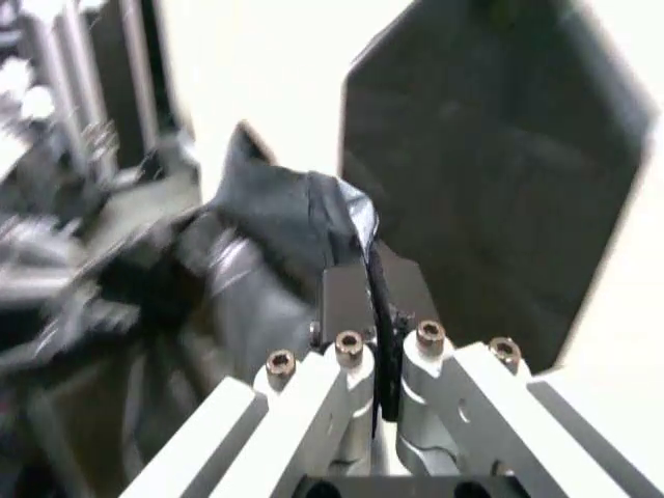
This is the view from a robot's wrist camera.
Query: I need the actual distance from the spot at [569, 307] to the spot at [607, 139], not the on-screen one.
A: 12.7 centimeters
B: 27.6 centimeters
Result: A
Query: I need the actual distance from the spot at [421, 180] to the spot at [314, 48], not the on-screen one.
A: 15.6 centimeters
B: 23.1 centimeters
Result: B
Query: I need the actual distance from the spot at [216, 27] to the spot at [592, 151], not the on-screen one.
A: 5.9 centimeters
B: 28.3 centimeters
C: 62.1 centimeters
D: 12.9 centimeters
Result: C
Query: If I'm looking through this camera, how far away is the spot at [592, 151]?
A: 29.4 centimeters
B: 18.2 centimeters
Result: A
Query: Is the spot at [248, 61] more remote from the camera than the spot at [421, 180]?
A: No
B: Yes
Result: B
